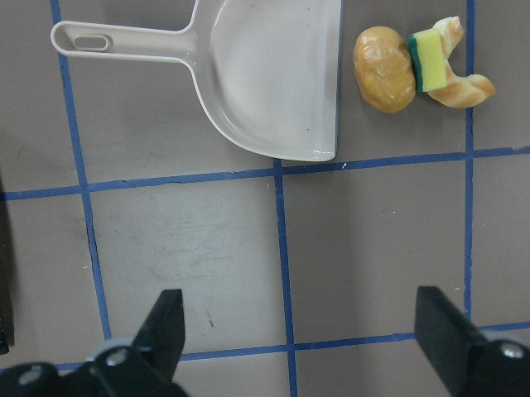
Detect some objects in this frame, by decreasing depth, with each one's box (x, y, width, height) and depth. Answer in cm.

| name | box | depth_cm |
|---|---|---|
| black plastic object | [0, 319, 9, 36] | 49.2 |
| white dustpan | [51, 0, 291, 161] | 45.3 |
| curved bread croissant | [427, 17, 69, 91] | 43.9 |
| brown potato | [353, 26, 63, 87] | 40.5 |
| yellow green sponge | [407, 29, 40, 63] | 40.4 |

